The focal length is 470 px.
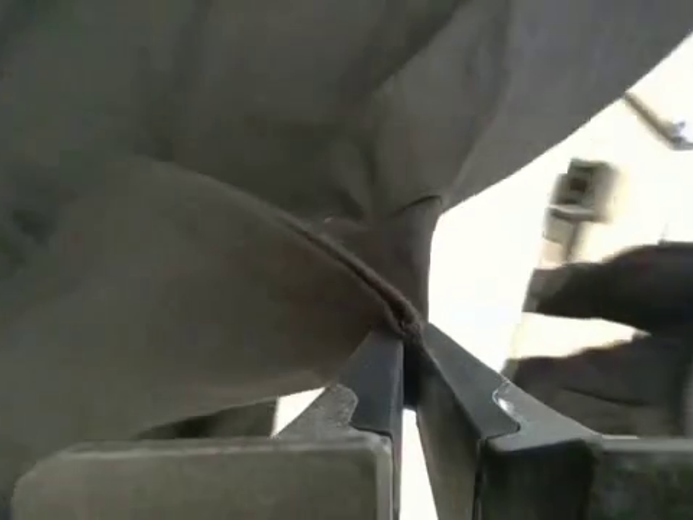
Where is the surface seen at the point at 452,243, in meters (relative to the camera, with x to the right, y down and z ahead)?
(0.078, -0.012, 0.341)

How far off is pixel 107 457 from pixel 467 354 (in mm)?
64

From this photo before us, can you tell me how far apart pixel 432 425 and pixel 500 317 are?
0.310 meters

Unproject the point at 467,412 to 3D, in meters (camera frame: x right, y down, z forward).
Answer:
(0.017, 0.021, 0.064)

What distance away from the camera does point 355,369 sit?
0.260 ft

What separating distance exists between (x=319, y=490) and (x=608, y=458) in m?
0.022

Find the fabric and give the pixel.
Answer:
(188, 217)

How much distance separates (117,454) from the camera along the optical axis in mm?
35

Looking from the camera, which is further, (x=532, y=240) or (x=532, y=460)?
(x=532, y=240)

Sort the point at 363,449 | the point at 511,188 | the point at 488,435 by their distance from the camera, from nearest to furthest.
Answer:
the point at 363,449, the point at 488,435, the point at 511,188

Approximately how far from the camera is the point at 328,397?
0.227ft

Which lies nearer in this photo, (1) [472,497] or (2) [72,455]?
(2) [72,455]

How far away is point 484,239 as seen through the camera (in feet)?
1.157

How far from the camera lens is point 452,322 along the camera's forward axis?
34.9 cm

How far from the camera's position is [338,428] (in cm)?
6.0

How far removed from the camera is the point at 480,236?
13.85 inches

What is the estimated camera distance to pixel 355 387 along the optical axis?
7.2 centimetres
